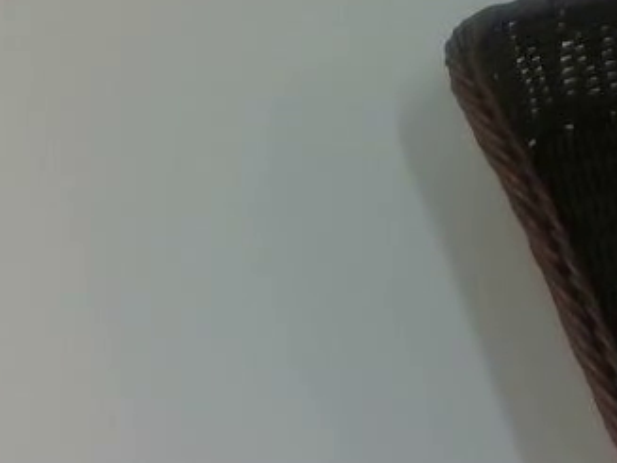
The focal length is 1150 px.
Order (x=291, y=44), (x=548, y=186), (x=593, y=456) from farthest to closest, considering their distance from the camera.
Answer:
(x=291, y=44)
(x=548, y=186)
(x=593, y=456)

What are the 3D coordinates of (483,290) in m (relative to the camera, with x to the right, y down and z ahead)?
(0.077, 0.026, 0.506)

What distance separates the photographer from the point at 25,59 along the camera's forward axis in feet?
2.129

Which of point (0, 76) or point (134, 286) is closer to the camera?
point (134, 286)

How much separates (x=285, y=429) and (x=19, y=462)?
0.344 feet

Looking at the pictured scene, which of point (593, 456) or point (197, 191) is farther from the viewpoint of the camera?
point (197, 191)

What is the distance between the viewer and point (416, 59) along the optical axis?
0.619 metres

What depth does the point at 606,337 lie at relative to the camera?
40.4 centimetres

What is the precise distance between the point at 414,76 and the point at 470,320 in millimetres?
167

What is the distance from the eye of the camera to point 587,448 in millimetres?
446

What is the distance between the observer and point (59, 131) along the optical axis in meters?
0.607

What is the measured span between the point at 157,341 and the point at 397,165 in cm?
14.6

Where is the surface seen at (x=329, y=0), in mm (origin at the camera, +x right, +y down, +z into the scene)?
(12, -130, 662)

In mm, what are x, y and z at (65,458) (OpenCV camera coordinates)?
(-96, 90, 472)

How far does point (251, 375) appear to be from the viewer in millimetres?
490

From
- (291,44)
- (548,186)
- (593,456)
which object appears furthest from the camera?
(291,44)

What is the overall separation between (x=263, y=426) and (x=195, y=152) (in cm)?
16.9

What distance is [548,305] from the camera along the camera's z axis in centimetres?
49.6

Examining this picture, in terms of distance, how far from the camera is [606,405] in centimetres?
38.9

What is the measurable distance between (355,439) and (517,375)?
0.239 feet

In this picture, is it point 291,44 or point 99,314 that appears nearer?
point 99,314

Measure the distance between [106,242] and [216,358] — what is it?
0.089 m

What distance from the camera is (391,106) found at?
1.953 feet
